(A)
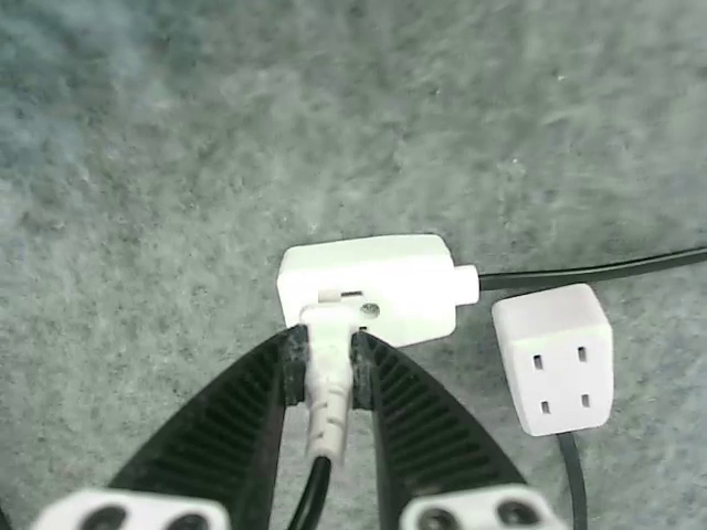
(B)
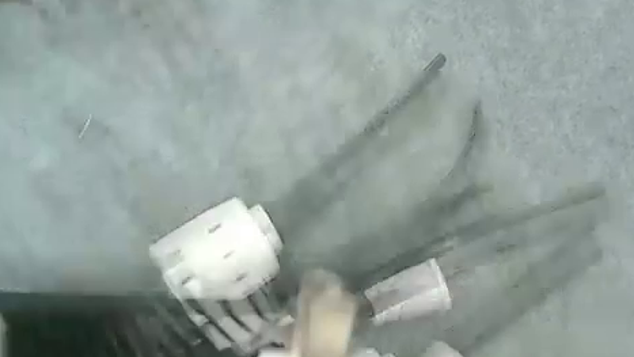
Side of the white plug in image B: left.
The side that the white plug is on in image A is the right.
